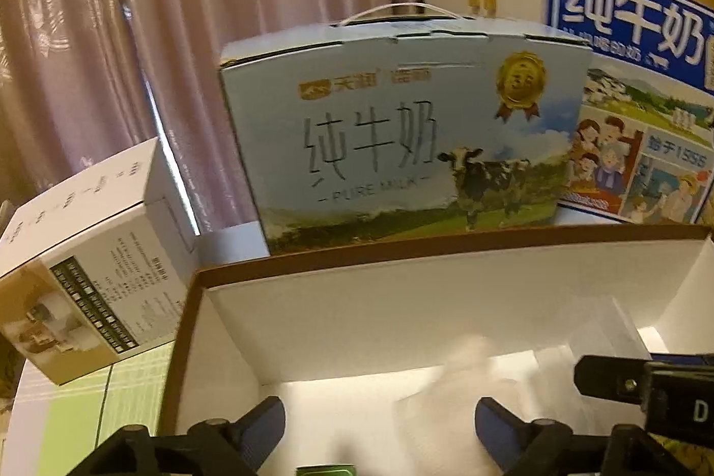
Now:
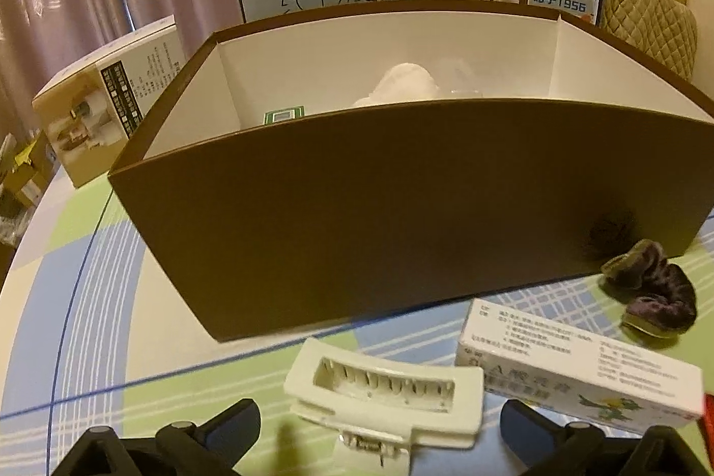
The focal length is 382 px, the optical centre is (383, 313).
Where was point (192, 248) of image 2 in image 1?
out of view
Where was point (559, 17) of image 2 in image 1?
[705, 236]
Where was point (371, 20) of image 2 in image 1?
[462, 264]
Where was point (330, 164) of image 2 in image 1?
out of view
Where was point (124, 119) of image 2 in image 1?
[98, 324]
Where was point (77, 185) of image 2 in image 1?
[59, 383]
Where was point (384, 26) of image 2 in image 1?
[481, 272]
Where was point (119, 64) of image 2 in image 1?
[73, 261]
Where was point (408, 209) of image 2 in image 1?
out of view
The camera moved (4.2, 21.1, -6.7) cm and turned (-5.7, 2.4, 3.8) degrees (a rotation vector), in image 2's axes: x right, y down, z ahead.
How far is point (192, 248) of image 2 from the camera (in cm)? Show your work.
Match in image 1: out of view, so can't triangulate
Depth by eye ≈ 14.2 cm
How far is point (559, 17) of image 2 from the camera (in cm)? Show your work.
Match in image 1: (705, 236)
Lens distortion: too large to triangulate
Depth by eye ≈ 26.9 cm
